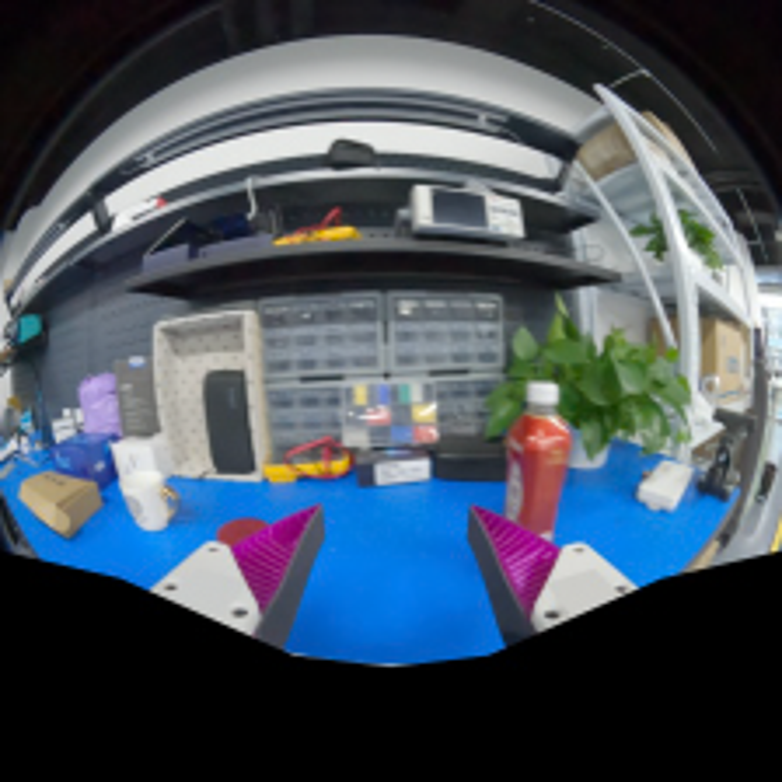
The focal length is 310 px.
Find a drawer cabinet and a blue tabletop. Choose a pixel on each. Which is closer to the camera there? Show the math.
Drawer cabinet: at (378, 361), depth ≈ 65.8 cm
Blue tabletop: at (385, 560), depth ≈ 33.9 cm
Comparison: 33.9 < 65.8
Closer: blue tabletop
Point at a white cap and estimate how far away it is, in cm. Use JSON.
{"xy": [542, 396], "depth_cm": 26.6}
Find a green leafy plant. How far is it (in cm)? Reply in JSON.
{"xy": [623, 378], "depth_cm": 33.6}
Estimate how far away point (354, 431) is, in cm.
61.6
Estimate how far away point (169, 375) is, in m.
0.560
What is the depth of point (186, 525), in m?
0.371
